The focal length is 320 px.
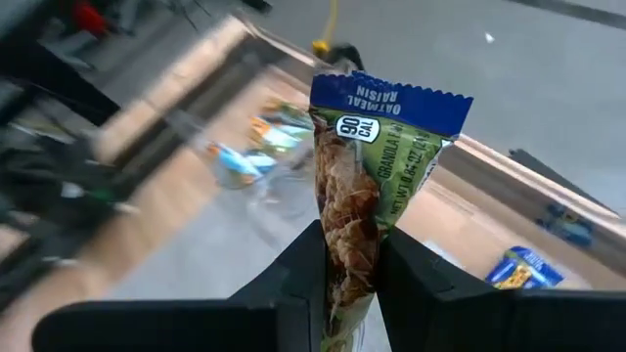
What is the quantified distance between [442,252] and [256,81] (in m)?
0.36

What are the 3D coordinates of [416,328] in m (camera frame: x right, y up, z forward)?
(0.021, -0.032, 0.066)

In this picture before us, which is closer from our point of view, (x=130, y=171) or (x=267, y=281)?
(x=267, y=281)

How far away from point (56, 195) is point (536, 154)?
0.57m

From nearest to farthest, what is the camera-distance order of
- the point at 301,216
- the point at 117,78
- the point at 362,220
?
the point at 362,220, the point at 301,216, the point at 117,78

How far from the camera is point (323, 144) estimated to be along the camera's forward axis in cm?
8.8

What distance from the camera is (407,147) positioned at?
82 mm

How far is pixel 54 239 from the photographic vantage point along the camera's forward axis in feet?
1.40

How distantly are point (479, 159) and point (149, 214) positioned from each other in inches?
16.61

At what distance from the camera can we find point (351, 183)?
0.09m

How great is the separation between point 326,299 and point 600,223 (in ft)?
0.93

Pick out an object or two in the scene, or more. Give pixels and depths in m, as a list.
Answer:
- blue-topped green oatmeal-raisin bar [377, 167]: 0.084 m

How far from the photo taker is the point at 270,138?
0.38m

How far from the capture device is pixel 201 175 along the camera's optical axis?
1.447ft

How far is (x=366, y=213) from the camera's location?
84 mm

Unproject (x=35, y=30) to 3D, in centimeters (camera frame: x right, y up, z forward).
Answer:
(-59.2, 30.9, 65.6)

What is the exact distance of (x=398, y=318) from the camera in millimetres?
76

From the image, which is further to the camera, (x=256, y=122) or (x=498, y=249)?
(x=256, y=122)
